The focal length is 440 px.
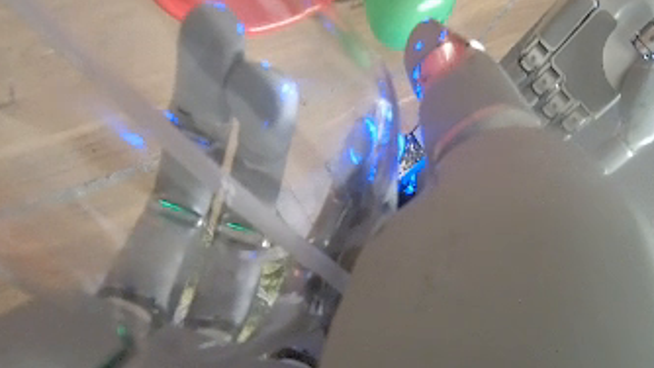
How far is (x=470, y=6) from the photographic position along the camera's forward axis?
0.619m

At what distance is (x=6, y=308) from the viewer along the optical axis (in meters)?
0.496

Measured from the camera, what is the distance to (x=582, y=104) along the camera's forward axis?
497 mm

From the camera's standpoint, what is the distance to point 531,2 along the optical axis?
760mm

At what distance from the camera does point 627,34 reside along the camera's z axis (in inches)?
17.52
